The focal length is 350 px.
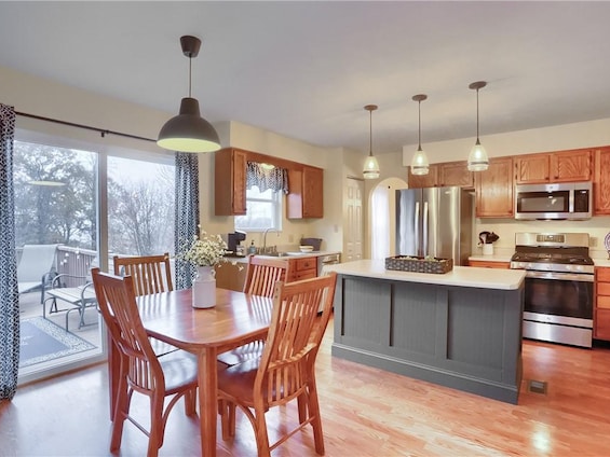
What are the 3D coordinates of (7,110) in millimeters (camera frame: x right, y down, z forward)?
(-2183, -867, 2592)

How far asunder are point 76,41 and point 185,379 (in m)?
2.24

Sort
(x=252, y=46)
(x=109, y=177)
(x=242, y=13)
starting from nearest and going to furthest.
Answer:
(x=242, y=13)
(x=252, y=46)
(x=109, y=177)

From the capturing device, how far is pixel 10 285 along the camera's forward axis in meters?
2.60

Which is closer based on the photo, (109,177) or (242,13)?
(242,13)

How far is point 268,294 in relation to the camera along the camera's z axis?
2.72m

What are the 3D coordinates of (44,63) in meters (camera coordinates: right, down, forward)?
(-1.92, -1.22, 2.61)

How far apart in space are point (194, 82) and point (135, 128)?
1.00m

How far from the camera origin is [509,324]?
2.52 meters

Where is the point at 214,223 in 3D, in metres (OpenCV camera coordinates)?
(-1.10, -0.06, 4.24)

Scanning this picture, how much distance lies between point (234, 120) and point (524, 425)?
383cm

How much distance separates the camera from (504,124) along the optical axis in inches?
161

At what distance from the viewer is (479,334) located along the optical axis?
2.64 metres

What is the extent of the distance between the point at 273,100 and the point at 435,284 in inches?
88.0

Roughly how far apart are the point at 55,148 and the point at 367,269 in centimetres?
292

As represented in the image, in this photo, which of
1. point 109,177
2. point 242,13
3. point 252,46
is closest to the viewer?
point 242,13

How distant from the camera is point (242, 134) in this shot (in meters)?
4.19

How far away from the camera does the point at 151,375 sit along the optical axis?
5.82ft

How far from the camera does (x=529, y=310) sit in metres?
3.87

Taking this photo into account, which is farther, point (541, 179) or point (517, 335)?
point (541, 179)

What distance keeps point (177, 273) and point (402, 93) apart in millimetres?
2931

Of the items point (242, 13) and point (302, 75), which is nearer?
point (242, 13)

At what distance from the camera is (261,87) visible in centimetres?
304
